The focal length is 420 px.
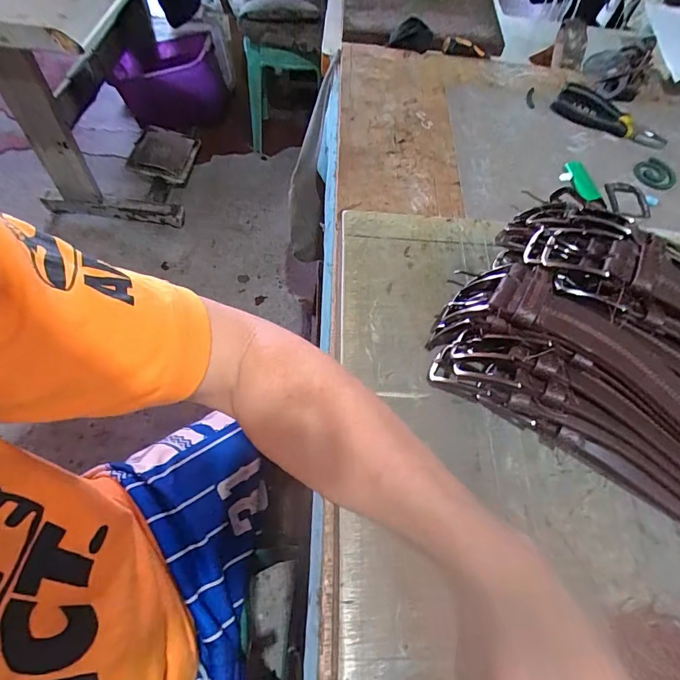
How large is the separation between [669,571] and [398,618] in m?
0.203

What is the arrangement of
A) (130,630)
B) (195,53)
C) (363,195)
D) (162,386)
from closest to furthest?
1. (162,386)
2. (130,630)
3. (363,195)
4. (195,53)

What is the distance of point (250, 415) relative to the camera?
0.943 ft

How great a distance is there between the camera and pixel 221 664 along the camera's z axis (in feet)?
1.407

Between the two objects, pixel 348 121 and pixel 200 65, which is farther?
pixel 200 65

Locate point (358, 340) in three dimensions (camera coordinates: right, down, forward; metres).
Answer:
(0.017, 0.000, 0.376)

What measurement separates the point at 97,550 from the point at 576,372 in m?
0.390

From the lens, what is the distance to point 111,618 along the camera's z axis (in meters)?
0.322

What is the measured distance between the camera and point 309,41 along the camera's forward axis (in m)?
1.329

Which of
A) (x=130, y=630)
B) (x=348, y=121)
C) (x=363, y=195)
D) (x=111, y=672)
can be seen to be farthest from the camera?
(x=348, y=121)

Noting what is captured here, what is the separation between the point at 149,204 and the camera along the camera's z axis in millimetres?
1494

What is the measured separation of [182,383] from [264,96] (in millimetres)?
2041

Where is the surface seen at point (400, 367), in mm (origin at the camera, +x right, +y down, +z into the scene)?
(53, 24, 366)

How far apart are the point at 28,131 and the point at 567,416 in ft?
5.221

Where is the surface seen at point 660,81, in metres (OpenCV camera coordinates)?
(0.518, -0.419, 0.670)

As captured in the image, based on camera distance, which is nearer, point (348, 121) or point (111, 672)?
point (111, 672)

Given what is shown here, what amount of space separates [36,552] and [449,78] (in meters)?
0.716

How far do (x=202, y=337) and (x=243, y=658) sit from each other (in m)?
0.433

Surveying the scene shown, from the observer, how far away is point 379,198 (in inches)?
19.36

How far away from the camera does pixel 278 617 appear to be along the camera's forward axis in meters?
0.953

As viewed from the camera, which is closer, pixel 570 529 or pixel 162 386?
pixel 162 386

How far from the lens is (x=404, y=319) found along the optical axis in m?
0.392

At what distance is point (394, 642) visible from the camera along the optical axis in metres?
0.272
